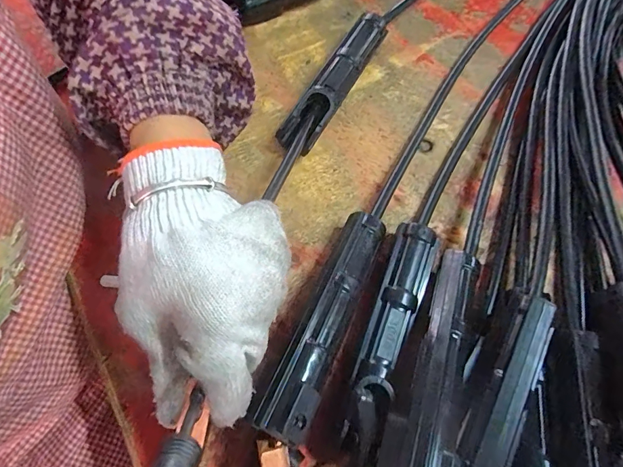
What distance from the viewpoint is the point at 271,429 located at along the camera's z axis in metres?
0.210

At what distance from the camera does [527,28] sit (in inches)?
15.98

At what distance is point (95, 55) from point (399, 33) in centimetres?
29.5

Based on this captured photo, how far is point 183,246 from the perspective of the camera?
17.9 cm

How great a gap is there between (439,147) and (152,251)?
26.5cm

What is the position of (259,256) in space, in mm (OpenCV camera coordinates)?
(-26, 11, 196)

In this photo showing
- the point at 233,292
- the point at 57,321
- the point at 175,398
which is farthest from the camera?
the point at 57,321

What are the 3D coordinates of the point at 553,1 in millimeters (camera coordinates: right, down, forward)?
(250, -242, 419)

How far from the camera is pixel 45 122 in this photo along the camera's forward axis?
8.69 inches

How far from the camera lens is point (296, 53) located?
36.6 cm

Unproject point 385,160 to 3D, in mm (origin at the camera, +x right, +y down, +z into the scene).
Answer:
(62, -62, 337)

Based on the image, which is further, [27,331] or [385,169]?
[385,169]

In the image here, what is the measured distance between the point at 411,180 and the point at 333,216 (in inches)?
2.95

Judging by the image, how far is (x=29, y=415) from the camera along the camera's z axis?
11.17 inches

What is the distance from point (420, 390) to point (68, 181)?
0.816ft

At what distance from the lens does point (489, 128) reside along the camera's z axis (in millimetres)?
360

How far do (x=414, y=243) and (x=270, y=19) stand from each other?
260 mm

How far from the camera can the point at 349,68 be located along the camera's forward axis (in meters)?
0.332

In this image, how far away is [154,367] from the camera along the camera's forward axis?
196mm

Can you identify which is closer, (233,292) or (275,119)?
(233,292)

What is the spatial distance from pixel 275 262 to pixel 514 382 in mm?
150

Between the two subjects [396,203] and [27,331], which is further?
[396,203]

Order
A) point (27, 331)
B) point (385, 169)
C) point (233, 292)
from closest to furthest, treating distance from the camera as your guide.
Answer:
1. point (233, 292)
2. point (27, 331)
3. point (385, 169)
